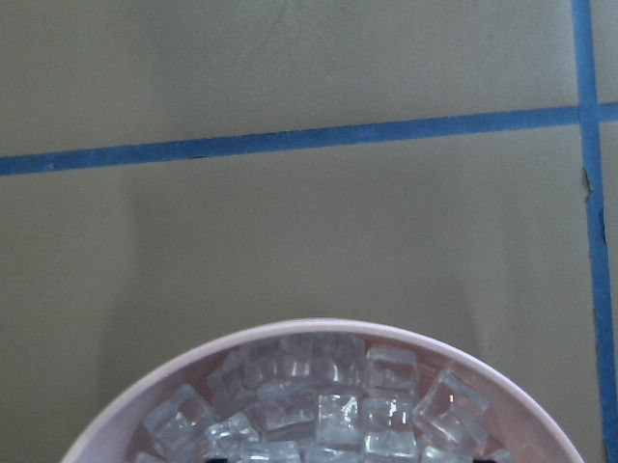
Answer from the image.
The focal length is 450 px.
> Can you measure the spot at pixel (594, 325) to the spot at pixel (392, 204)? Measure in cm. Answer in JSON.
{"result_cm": 13}
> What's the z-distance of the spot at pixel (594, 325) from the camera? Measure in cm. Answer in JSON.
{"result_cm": 25}
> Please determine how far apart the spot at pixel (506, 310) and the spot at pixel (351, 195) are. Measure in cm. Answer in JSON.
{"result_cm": 11}
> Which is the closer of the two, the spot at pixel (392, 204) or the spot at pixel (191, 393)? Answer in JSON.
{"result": "spot at pixel (191, 393)"}
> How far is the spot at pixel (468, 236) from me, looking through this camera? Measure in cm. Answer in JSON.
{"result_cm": 24}
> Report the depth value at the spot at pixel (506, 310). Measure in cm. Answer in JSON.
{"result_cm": 24}
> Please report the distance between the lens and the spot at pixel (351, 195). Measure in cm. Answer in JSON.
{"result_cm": 24}
